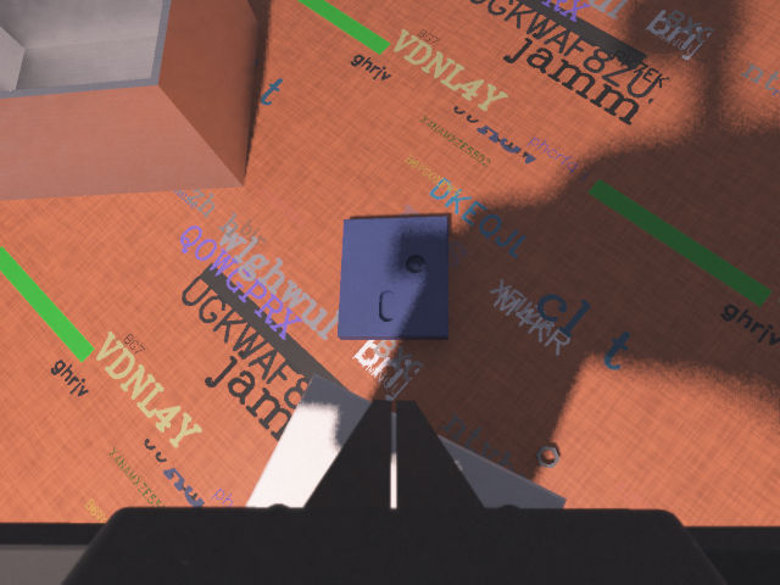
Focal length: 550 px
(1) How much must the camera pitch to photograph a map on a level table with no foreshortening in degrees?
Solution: 19
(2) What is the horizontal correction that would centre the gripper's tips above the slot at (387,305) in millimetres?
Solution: 70
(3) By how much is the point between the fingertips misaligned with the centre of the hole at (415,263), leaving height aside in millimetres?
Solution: 89
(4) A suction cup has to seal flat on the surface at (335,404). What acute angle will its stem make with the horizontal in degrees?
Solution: 90
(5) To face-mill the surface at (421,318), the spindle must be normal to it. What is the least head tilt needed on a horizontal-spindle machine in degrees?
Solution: 90
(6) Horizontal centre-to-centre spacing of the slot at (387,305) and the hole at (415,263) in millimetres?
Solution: 28
